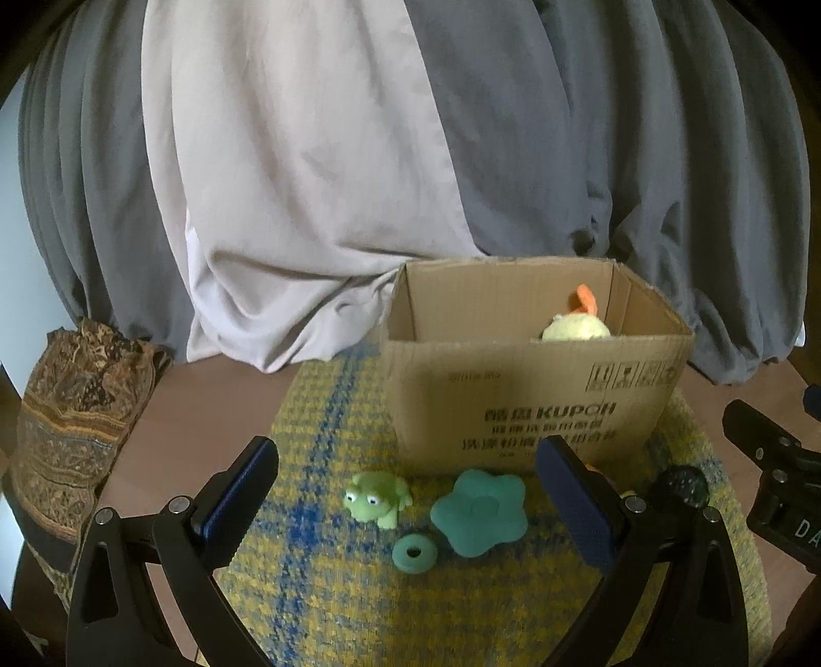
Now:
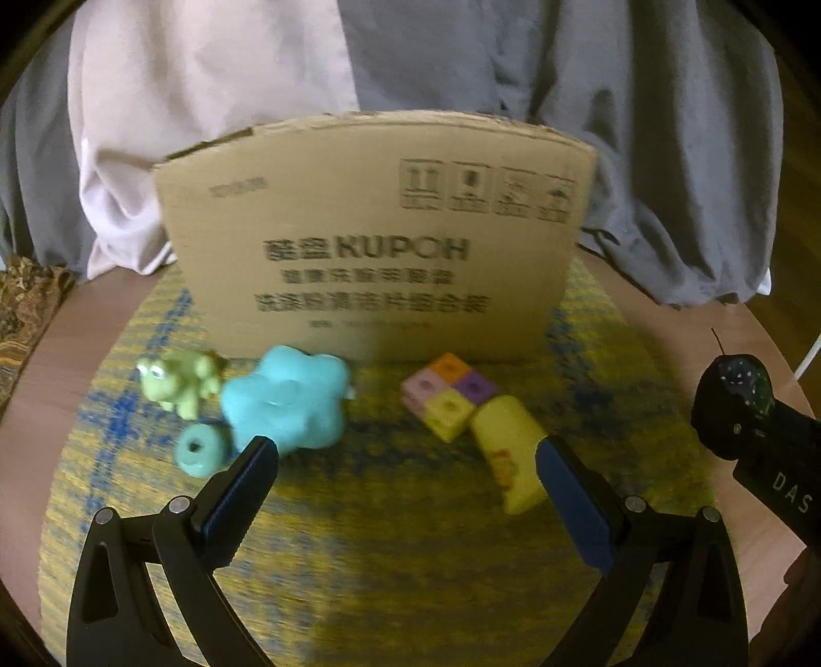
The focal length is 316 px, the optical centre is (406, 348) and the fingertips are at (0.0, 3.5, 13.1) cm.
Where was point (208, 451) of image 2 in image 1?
[425, 554]
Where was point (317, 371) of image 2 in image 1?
[506, 488]
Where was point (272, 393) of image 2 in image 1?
[474, 507]
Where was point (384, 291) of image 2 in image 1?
[558, 434]
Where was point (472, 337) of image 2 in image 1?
[602, 452]
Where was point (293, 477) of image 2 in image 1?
[493, 561]
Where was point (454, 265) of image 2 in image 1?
[604, 417]
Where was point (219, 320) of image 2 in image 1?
[420, 454]
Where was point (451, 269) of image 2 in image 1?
[602, 419]
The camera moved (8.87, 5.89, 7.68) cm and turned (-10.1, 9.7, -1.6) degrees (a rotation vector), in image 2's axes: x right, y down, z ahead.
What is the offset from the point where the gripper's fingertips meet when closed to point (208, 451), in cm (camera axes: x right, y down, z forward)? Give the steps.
Same point in image 1: (425, 554)
Lens distortion: too large to triangulate
Depth ~ 14.7 cm
Right of the camera ~ -11.3 cm
Down from the camera ~ 5.8 cm
From the fingertips = (right, down, depth) - fingertips = (-11.3, 5.8, 14.7) - (0.0, 3.5, 13.1) = (-11.3, 2.3, 1.6) cm
Between the fingers? no
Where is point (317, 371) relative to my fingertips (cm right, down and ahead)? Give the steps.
Same point in image 1: (506, 488)
Lens distortion: too large to triangulate
Depth ~ 17.7 cm
Right of the camera = (x - centre x) * depth / focal length = (317 - 406) * 17.7 / 316 = -5.0 cm
Down from the camera = (y - centre y) * depth / focal length = (371 - 348) * 17.7 / 316 = 1.3 cm
From the fingertips = (right, down, depth) - fingertips = (-5.0, 1.3, 17.7) - (0.0, 3.5, 13.1) = (-5.0, -2.2, 4.6) cm
Between the fingers? no
